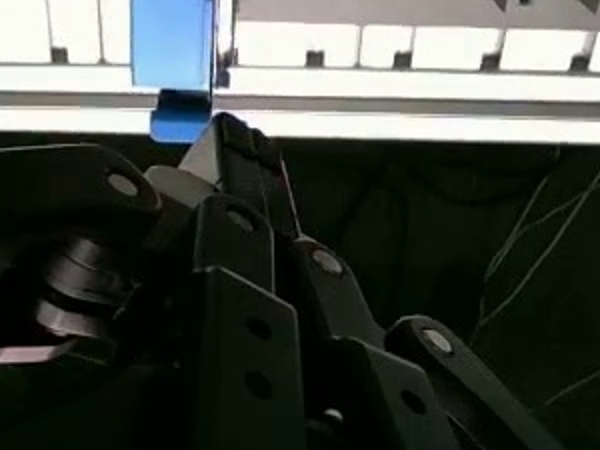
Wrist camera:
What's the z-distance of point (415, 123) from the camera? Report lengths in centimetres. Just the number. 39
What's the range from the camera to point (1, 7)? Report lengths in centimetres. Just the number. 35
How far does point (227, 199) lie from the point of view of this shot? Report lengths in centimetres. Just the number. 13
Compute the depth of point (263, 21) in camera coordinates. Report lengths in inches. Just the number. 14
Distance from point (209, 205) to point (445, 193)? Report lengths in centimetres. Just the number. 132
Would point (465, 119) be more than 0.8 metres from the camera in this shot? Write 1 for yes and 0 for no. 0
